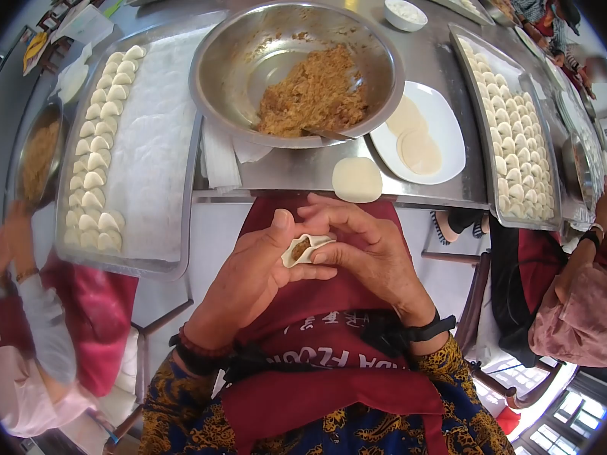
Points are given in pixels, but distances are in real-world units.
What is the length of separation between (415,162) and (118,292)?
65.3 cm

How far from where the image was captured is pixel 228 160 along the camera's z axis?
0.965 feet

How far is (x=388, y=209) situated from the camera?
445 mm

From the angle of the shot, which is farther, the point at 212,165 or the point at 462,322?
the point at 462,322

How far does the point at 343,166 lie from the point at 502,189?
32.6 centimetres

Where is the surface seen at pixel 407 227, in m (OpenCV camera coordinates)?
(0.449, 0.000, 0.938)

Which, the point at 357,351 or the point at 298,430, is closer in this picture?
the point at 298,430

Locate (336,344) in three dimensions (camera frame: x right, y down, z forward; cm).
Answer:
(4.1, 14.5, 26.3)

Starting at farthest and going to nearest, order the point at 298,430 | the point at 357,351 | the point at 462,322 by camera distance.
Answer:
the point at 462,322 > the point at 357,351 > the point at 298,430

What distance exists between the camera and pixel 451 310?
3.329 ft

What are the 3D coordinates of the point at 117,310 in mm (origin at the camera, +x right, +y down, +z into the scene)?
(-435, 194, 391)

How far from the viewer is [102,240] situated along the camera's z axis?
275mm

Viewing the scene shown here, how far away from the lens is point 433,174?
0.313m

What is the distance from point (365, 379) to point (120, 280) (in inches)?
20.98

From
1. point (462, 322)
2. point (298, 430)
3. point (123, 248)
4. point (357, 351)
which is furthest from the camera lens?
point (462, 322)

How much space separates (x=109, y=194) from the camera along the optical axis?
30.3 centimetres

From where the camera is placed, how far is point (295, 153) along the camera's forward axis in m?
0.443

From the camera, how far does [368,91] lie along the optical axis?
0.300m

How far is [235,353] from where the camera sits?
0.230 metres

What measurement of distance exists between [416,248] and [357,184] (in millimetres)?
797

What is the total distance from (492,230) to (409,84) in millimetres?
517

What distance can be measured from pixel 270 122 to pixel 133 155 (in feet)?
0.825

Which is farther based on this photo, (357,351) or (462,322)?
(462,322)
